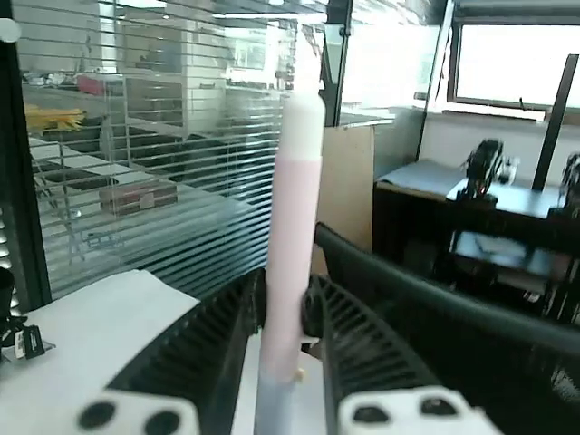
How far does the camera sit from the pen at pixel 291,244? Reply in plain English. Maybe 122 millimeters.
distance camera the spot at 228,336
Reply in plain English. Somewhere near 99 millimeters.
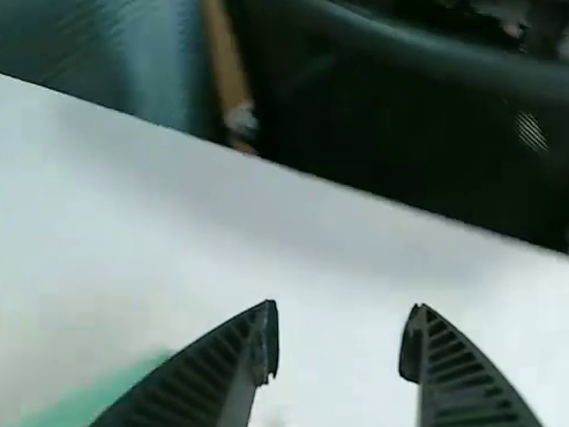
How far does the camera sit from the spot at 341,271? Reply in plain English. Maybe 454 millimeters.
distance camera the spot at 354,405
Reply in plain English. Somewhere near 375 millimeters.
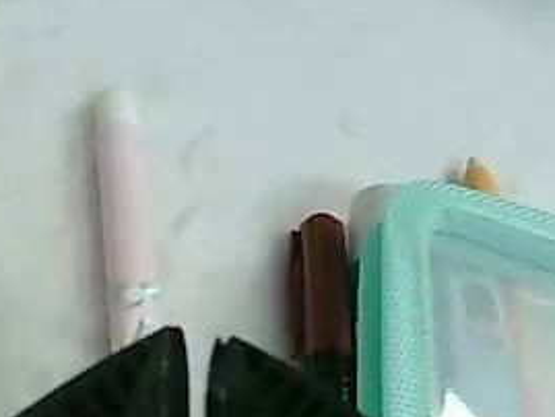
How far does the camera sit from the brown pen at pixel 318,292? Reply in plain English. Maybe 226 millimeters.
distance camera the pink pen at pixel 122,213
Reply in plain English. Somewhere near 228 millimeters.
